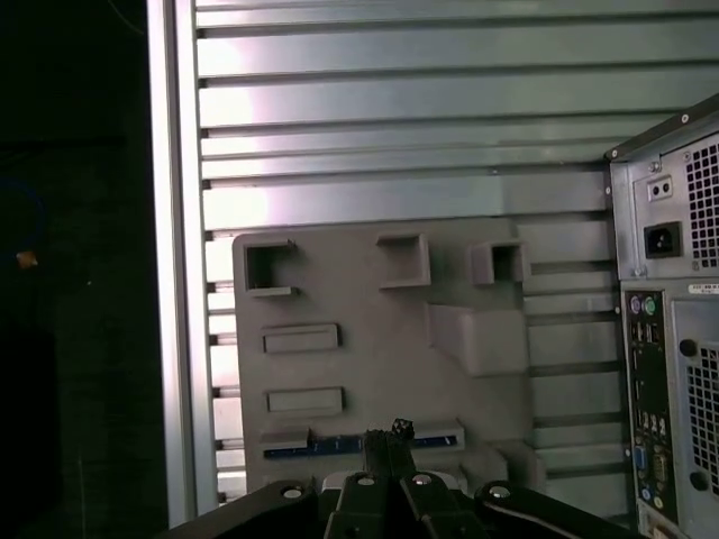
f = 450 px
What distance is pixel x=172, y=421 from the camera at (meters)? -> 0.334 meters
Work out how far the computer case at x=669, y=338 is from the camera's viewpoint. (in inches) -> 11.3 inches
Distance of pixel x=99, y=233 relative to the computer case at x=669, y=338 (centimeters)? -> 123.4 centimeters
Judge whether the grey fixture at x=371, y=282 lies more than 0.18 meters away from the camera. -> yes
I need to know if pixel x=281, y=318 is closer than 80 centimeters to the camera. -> yes
